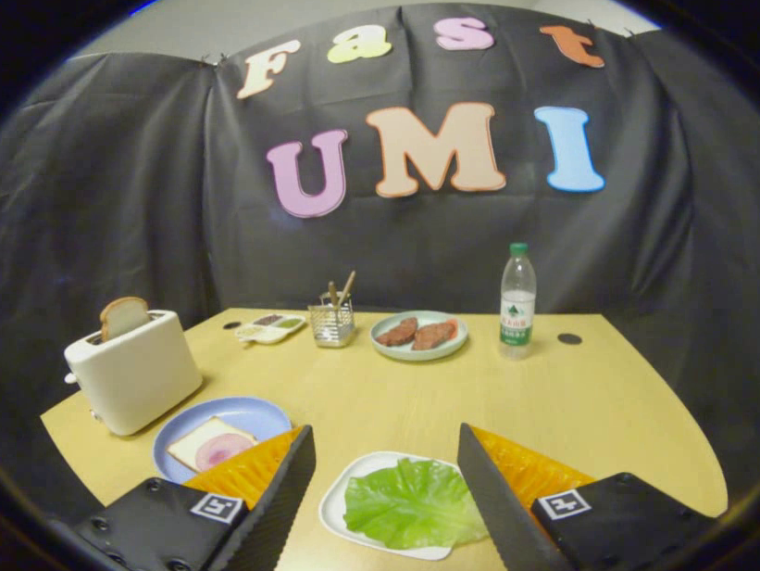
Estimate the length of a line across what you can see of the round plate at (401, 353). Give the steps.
True size ≈ 21.2 cm
Edges: (370, 336), (467, 336)
Size in the image = 467 − 370 = 97 px
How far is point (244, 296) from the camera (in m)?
1.083
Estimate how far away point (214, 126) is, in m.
0.805
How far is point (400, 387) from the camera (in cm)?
48.8
